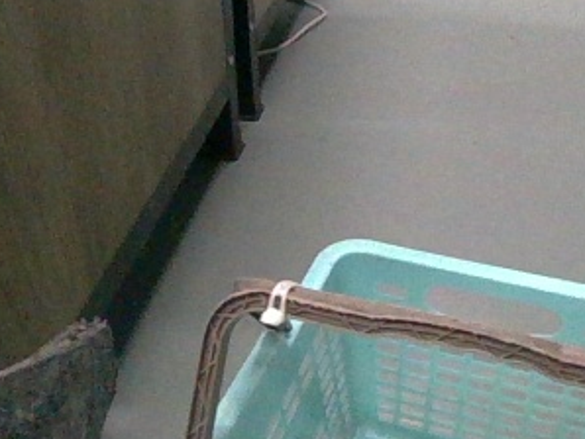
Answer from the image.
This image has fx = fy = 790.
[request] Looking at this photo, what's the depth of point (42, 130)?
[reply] 613 millimeters.
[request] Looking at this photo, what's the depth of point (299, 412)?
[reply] 573 millimeters.
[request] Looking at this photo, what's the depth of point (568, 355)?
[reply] 387 millimeters.
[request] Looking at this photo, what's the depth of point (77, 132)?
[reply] 671 millimeters.
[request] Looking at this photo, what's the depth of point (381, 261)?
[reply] 614 millimeters.
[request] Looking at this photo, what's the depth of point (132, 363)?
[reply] 799 millimeters.
